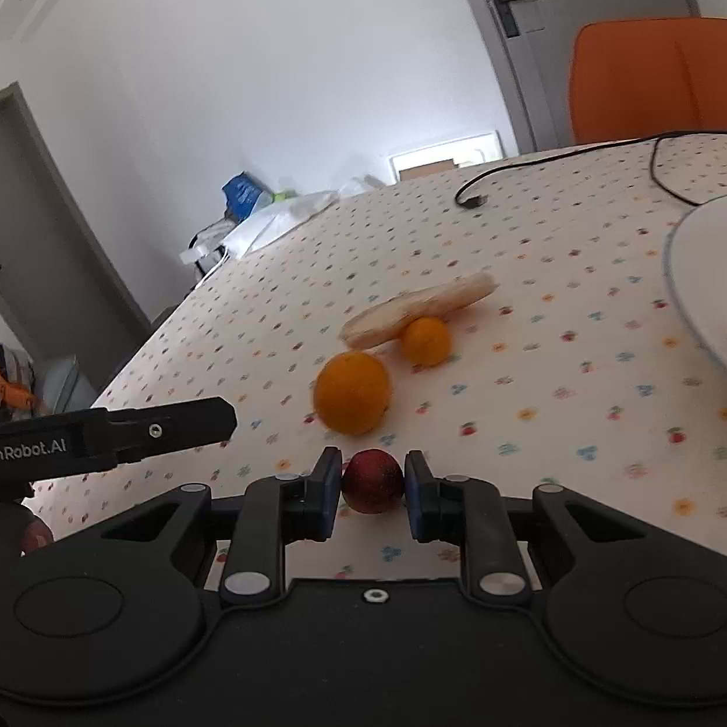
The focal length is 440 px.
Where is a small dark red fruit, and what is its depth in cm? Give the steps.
Location: (372, 479)
Endpoints: (372, 449), (372, 514)
Apparent size = 514 - 449 = 65 px
Actual size ≈ 2.0 cm
Depth = focal length · actual size / apparent size = 440 · 2.0 / 65 = 13.5 cm
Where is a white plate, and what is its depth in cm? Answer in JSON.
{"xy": [712, 297], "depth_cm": 14.7}
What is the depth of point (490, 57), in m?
1.285
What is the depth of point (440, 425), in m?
0.191
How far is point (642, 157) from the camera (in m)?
0.351
